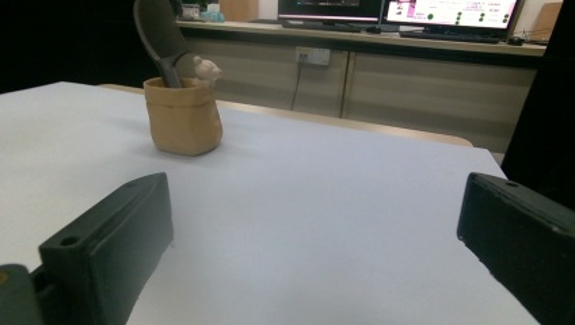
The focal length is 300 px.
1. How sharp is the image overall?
Somewhat soft and grainy
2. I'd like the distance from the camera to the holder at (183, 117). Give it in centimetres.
32.1
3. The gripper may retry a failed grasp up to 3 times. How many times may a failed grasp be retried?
Up to 3 times
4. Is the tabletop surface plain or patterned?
Plain
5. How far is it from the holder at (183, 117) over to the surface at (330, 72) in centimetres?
129.6
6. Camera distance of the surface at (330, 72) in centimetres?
150.5
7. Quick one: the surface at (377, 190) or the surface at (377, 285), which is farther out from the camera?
surface at (377, 190)
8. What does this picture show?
A gripper's two dark jaws are over a white tabletop with a tan container holding a dark object and a small pale figure, with computer monitors on a desk behind.
